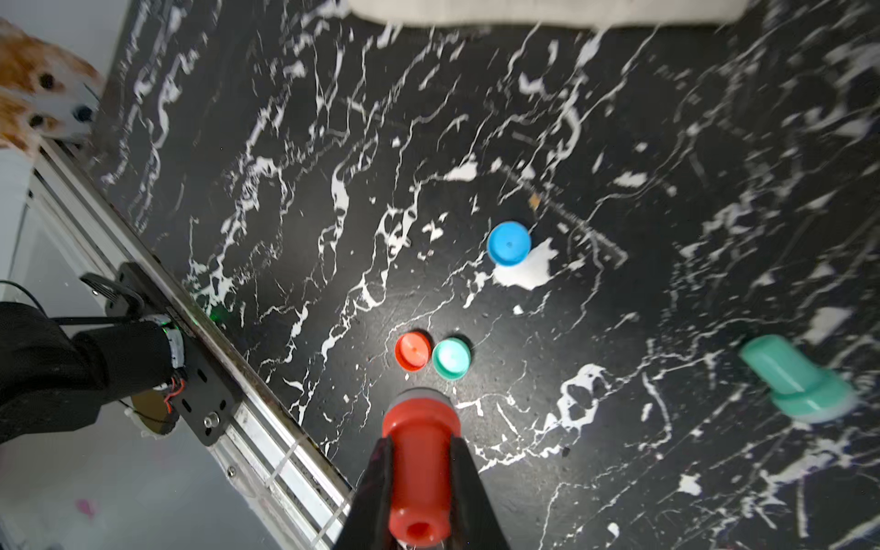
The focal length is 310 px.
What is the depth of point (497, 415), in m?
0.212
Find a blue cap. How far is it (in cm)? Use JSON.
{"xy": [509, 243], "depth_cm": 19.8}
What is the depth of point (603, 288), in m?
0.185
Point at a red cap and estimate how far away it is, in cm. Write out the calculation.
Location: (413, 351)
Endpoints: (413, 330), (413, 371)
Apparent span = 371 − 330 = 41 px
True span ≈ 2.9 cm
Distance from the camera = focal length × true span / apparent span = 310 × 2.9 / 41 = 21.9 cm
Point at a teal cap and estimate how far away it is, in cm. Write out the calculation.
Location: (450, 359)
Endpoints: (442, 340), (461, 377)
Apparent span = √((461 − 442)² + (377 − 340)²) = 42 px
True span ≈ 2.7 cm
Distance from the camera = focal length × true span / apparent span = 310 × 2.7 / 42 = 19.9 cm
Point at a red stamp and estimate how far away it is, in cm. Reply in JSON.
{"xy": [418, 429], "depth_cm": 8.7}
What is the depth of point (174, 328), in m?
0.303
